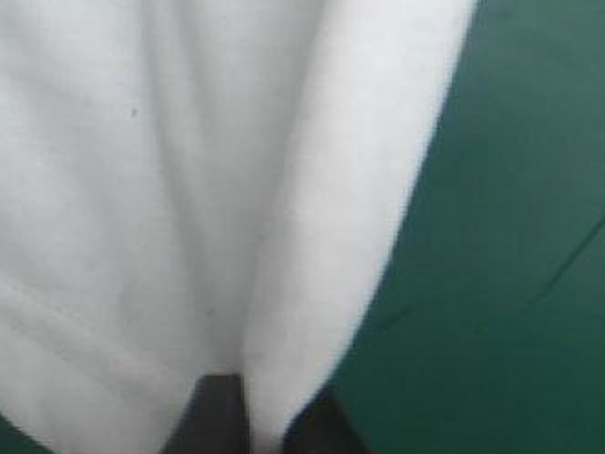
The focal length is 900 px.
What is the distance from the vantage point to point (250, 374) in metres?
0.119

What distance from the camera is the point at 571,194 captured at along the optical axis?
17.6 cm

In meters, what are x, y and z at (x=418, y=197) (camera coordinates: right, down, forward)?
(0.022, -0.006, 0.176)

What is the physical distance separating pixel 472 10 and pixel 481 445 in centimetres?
9.0

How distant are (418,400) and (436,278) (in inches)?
1.08

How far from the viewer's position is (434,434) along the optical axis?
0.193 m

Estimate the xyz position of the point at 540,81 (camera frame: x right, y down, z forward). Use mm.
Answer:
(44, -27, 170)

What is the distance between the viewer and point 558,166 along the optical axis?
0.174m

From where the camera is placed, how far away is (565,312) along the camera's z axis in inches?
7.23

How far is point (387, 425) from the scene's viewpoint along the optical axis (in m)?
0.192

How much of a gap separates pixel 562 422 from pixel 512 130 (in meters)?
0.063

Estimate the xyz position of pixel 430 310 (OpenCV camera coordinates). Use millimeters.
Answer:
(26, 17, 184)

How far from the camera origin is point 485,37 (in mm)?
167

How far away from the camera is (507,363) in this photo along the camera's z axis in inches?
7.39

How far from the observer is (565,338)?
0.185 m

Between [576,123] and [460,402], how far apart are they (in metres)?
0.062

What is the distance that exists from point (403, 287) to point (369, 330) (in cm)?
1.2
